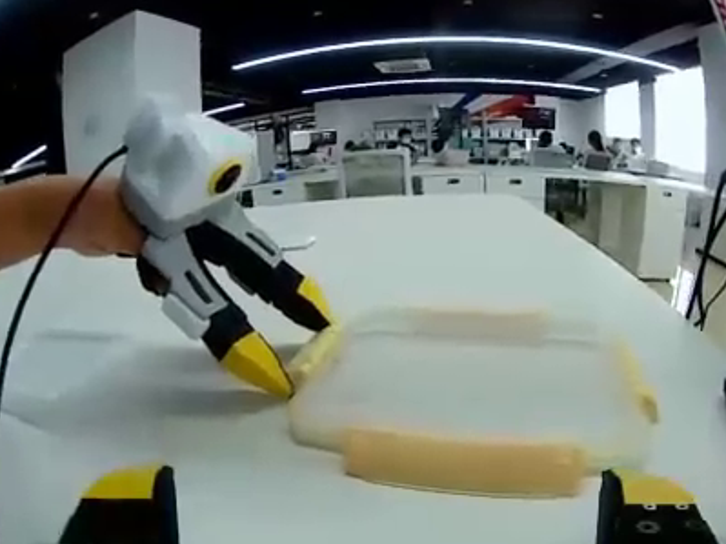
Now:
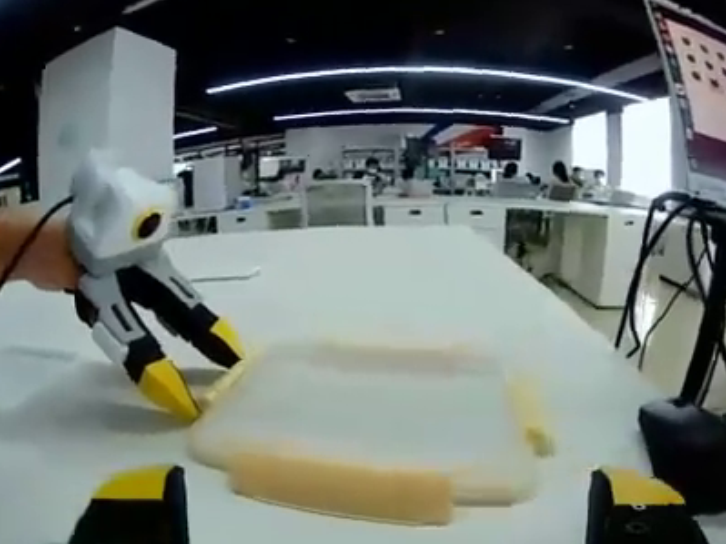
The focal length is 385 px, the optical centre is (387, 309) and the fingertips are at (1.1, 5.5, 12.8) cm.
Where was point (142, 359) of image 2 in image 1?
[227, 333]
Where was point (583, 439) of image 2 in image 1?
[672, 409]
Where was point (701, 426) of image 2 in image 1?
out of view
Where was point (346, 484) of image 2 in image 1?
[467, 460]
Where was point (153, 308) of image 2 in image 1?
[225, 264]
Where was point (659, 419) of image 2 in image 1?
out of view
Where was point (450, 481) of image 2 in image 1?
[579, 450]
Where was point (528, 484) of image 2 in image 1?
[644, 452]
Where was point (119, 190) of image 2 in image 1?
[189, 138]
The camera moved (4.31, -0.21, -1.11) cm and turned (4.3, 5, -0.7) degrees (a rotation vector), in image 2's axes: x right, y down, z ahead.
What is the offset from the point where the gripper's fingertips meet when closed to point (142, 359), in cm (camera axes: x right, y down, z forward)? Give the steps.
Same point in image 1: (227, 333)
Lens distortion: too large to triangulate
Estimated depth ≈ 20.8 cm
Right of the camera ≈ -15.6 cm
Down from the camera ≈ 3.2 cm
Offset = (right, down, depth) - fingertips = (-15.6, 3.2, 20.8) - (1.1, 5.5, 12.8) = (-16.7, -2.3, 8.0) cm
Would closing now pinch that exact spot? no
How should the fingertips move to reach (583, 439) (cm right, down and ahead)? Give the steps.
Same point in image 1: (672, 409)
Lens distortion: too large to triangulate
Estimated depth ≈ 20.3 cm
Right of the camera ≈ 11.9 cm
Down from the camera ≈ 7.9 cm
Offset = (right, down, depth) - fingertips = (11.9, 7.9, 20.3) - (1.1, 5.5, 12.8) = (10.8, 2.4, 7.5) cm
Would closing now pinch that exact spot? no
